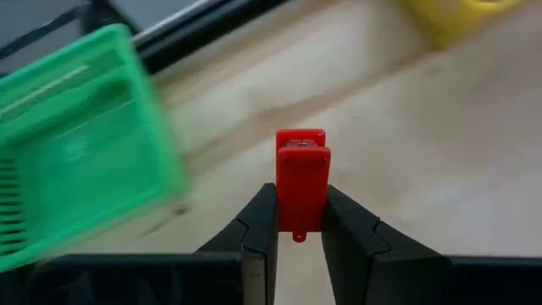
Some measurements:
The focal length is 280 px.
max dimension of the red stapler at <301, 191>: 4 centimetres
